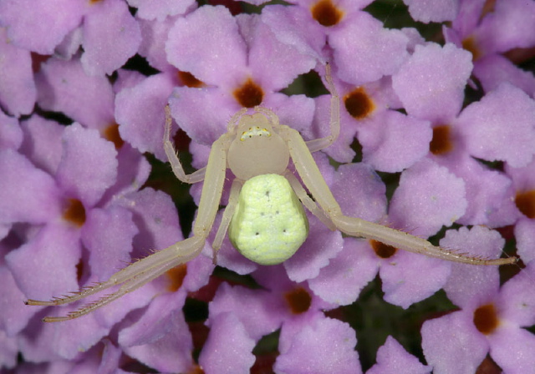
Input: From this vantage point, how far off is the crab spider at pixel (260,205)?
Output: 0.053 m.
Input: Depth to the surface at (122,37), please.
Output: 0.054 m.
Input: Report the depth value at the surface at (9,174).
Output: 0.055 m.
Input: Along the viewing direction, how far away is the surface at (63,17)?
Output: 0.055 m.
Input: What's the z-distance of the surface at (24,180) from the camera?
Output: 0.055 m.
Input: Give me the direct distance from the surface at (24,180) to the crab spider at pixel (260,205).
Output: 0.013 m.
